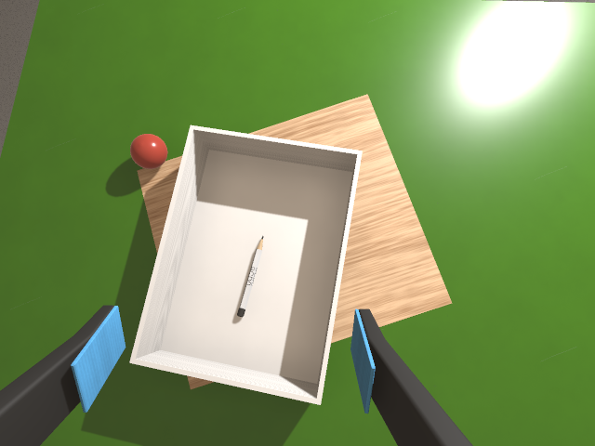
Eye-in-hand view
### Give me the in-plane correction for aiming the gripper at the ball. No need to be exact. Answer in a sentence.
The in-plane displacement between the gripper axis and the ball amounts to 133 mm to the left and 13 mm up.

### How big is the gap between the gripper tips and the bin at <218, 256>? No need to be exact. Tell me briefly.
Straight-line range from the fingertips to the bin: 269 mm.

### How far does the TCP still need to travel forward to reach the level of the pencil? No need to be exact. Answer in a sentence.
Along the tool axis, the pencil sits beyond the tool tip by 221 mm.

### Would the ball remain out ahead of the end effector after it moves 500 mm forward?
no

### Which way to the point at <390, 271> from the tool tip, left or right? Answer in a sentence.
To bring the tool in line with the point at <390, 271>, nudge it right.

### Depth to the point at <177, 169>, please. No need to be exact. Answer in a sentence.
Relative to the camera, the point at <177, 169> sits at a depth of 430 mm.

### Relative to the gripper, how far over to the left or right is the point at <177, 169>? No need to be exact. Answer in a sentence.
The arm's lateral step to align the jaws with the point at <177, 169> is 113 mm to the left.

